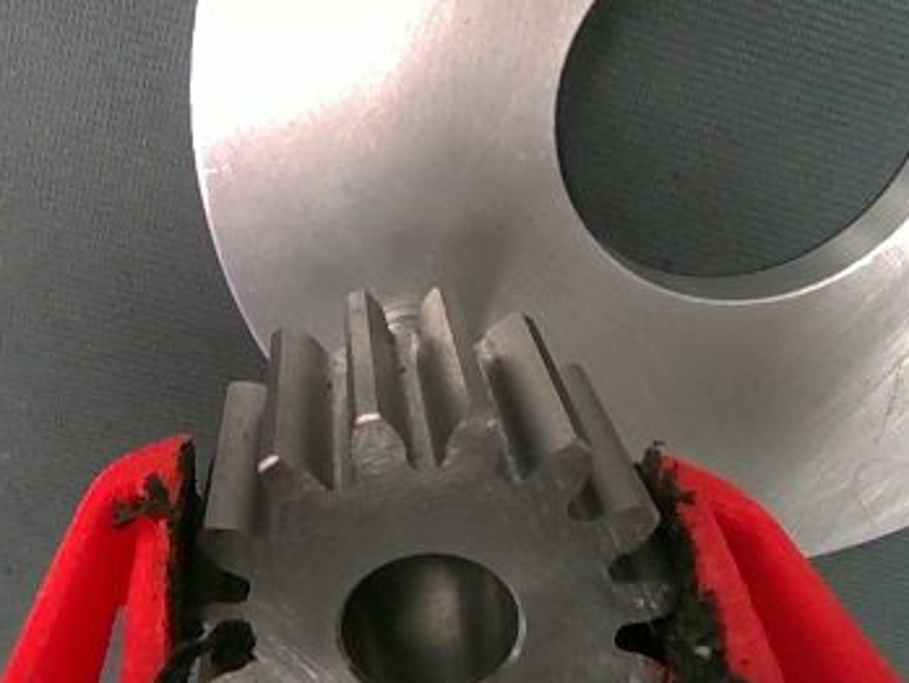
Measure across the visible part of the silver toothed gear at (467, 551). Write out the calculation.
True size ≈ 3.7 cm
Endpoints: (206, 547), (652, 554)
Size in the image = √((652 - 206)² + (554 - 547)²) = 446 px
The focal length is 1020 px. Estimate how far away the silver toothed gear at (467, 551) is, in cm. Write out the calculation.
Distance from the camera = focal length × true size / size in the image = 1020 × 3.7 / 446 = 8.5 cm
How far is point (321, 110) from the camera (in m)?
0.12
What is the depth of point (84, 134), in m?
0.13
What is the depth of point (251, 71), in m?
0.12
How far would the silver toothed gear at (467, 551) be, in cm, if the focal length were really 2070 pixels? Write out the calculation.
Distance from the camera = focal length × true size / size in the image = 2070 × 3.7 / 446 = 17.2 cm
